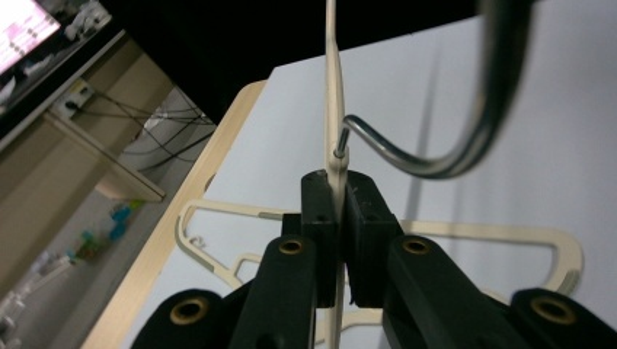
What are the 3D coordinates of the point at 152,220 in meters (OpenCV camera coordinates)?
(-0.826, 0.241, 1.662)

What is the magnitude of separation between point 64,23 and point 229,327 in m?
2.126

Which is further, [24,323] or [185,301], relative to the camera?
[24,323]

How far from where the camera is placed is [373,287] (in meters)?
0.082

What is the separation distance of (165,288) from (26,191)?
4.330 feet

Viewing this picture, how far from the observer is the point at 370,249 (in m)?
0.079

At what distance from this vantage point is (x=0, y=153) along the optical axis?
3.925ft

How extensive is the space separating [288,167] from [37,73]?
5.661 feet

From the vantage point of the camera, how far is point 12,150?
4.008 ft

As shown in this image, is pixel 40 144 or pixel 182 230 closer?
pixel 182 230

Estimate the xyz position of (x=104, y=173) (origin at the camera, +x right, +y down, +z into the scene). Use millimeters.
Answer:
(-969, -5, 1486)

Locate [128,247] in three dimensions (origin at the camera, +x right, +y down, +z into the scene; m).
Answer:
(-0.921, 0.375, 1.608)

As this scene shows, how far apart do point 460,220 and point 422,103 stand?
0.157 m

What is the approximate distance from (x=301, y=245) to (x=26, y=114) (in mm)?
1137

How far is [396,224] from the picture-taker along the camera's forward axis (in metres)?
0.078

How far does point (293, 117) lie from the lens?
0.464 metres

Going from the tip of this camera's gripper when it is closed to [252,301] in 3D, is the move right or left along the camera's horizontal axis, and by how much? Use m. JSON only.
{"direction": "left", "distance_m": 0.019}

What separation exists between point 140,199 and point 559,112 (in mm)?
1949

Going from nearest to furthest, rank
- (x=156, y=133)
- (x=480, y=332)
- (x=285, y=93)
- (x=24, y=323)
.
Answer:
(x=480, y=332), (x=285, y=93), (x=24, y=323), (x=156, y=133)

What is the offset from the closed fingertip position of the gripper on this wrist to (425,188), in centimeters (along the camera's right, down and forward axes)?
(10.0, 0.5, 18.2)

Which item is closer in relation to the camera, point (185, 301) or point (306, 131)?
point (185, 301)

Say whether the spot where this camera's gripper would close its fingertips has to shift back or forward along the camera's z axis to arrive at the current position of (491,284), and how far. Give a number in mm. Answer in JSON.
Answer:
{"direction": "forward", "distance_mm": 111}

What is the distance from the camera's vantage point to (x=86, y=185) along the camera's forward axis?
1429mm

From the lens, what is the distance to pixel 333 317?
0.093 m

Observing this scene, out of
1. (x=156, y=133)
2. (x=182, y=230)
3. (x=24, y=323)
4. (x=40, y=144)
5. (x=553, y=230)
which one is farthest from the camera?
(x=156, y=133)

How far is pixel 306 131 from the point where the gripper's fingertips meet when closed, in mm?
321

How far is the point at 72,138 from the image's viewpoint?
4.485 feet
